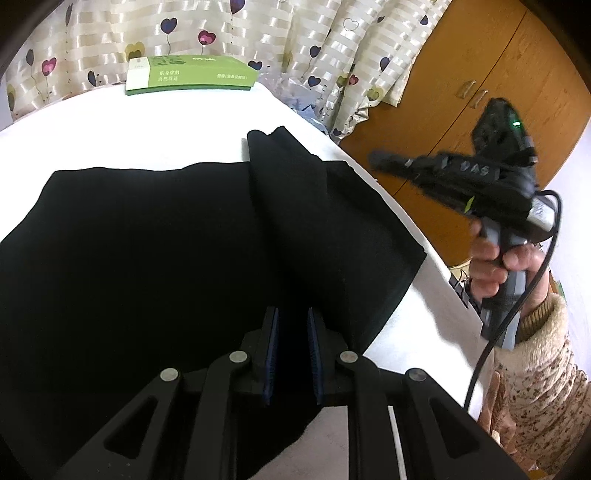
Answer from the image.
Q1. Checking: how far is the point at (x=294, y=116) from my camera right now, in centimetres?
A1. 32.7 centimetres.

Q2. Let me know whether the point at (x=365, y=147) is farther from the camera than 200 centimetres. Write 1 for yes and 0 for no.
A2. 0

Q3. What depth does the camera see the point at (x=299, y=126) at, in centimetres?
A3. 30.6 centimetres.

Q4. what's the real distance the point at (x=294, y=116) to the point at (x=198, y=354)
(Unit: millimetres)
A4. 361 millimetres.

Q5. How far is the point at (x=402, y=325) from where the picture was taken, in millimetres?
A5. 164 millimetres.

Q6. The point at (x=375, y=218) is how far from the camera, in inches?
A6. 8.3 inches.

